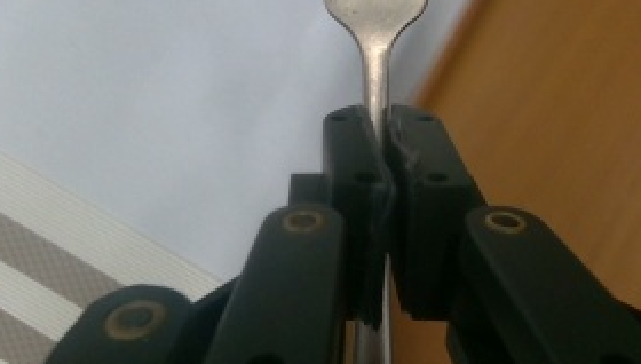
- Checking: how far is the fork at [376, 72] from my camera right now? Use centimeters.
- 11.2 cm.
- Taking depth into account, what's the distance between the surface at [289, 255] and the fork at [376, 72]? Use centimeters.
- 5.6 cm.
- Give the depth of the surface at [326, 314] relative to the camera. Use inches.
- 2.4 in.
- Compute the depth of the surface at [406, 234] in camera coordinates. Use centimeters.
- 8.4 cm.
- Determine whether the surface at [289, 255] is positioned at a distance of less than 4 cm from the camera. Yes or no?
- No.
